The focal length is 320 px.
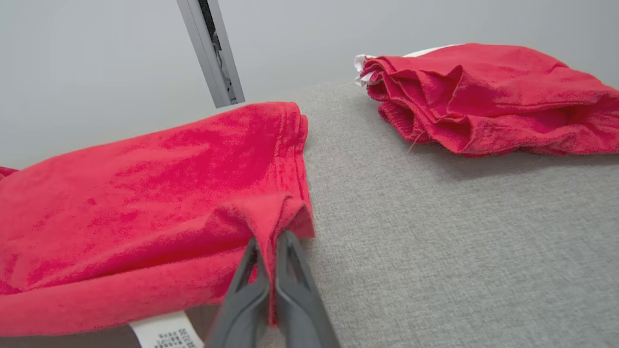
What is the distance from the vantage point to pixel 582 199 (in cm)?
19.8

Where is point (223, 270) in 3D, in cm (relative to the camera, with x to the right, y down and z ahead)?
(-3.2, 3.5, 11.3)

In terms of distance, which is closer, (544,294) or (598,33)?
(544,294)

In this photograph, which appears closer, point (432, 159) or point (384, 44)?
point (432, 159)

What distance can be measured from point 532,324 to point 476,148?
0.094m

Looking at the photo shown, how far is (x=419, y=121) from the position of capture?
22.7 cm

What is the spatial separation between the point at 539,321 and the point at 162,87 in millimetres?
681

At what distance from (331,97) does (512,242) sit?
0.730ft

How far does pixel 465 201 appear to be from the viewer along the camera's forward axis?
20.3 cm

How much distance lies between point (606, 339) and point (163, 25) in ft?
2.227

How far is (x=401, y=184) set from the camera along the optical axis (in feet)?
0.717

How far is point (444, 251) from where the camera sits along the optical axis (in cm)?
17.7

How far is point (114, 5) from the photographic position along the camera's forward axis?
537 millimetres

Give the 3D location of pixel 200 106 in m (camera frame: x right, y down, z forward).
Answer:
(-0.236, -0.145, 0.673)

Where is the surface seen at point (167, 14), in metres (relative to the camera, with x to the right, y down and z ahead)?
(-0.260, -0.292, 0.563)

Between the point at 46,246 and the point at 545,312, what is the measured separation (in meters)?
0.251

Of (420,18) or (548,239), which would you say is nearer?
(548,239)

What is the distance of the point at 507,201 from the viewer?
20.0 centimetres

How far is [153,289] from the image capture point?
11.3 cm

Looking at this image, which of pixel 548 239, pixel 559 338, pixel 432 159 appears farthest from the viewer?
pixel 432 159

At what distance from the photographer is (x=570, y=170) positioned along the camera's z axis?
0.217 metres

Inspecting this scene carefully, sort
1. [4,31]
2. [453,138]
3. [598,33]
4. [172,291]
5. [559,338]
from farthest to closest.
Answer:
[598,33] → [4,31] → [453,138] → [559,338] → [172,291]

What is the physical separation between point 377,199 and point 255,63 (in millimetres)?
529
